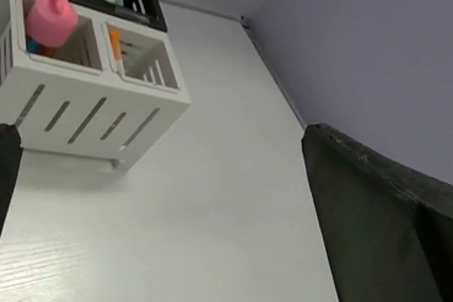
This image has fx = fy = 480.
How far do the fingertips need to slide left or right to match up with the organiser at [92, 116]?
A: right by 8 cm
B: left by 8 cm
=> B: left by 8 cm
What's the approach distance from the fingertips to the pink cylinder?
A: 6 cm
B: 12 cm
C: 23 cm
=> C: 23 cm
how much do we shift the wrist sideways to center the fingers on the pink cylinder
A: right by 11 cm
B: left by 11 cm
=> B: left by 11 cm
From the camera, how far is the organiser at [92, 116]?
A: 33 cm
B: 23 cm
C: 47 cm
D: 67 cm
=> C: 47 cm
